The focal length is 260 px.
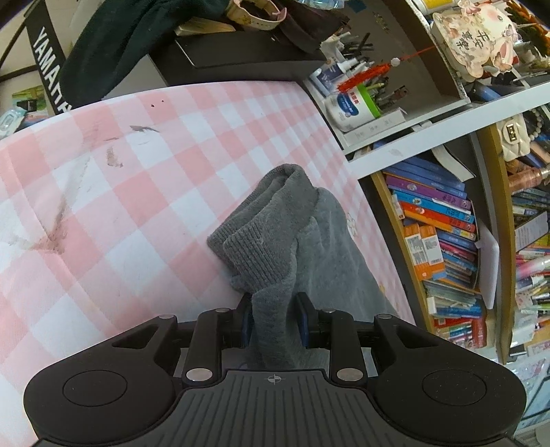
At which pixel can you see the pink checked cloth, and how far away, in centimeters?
(137,171), 12.8 centimeters

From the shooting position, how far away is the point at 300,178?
21.4cm

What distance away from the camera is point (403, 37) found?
1.606ft

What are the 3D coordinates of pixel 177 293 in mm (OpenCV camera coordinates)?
(-53, 30, 129)

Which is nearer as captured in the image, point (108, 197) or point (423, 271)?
point (108, 197)

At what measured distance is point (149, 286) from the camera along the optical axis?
117 millimetres

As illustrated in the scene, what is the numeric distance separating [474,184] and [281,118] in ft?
1.787

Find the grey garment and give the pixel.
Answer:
[275, 240]

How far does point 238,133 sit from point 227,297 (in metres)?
0.146

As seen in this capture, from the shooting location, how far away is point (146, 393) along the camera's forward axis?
0.048 metres

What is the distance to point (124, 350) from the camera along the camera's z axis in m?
0.064

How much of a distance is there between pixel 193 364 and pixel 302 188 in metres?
0.172

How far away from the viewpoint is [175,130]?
0.520 ft

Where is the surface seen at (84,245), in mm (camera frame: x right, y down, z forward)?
(-88, 4, 94)

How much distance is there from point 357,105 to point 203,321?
518 millimetres

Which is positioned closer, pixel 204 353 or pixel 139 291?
pixel 204 353

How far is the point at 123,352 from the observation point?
6.3 centimetres

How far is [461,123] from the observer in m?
0.347

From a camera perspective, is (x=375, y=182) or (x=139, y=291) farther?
(x=375, y=182)
